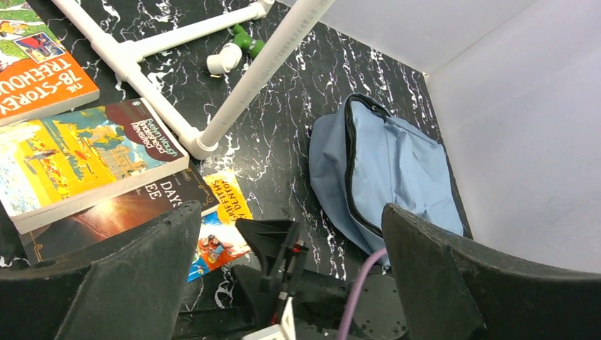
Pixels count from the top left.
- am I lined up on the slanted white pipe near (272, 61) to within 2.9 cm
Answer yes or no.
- No.
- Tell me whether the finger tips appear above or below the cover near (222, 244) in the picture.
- Above.
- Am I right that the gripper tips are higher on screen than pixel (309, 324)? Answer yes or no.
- Yes.
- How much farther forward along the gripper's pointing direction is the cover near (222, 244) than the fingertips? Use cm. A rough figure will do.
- Around 12 cm.
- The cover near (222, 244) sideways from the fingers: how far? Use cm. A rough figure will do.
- 10 cm to the left.
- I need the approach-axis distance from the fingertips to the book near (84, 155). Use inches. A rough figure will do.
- Around 7 in.
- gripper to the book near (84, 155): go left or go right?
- Left.
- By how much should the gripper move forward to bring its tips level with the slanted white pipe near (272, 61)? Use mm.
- Around 197 mm.
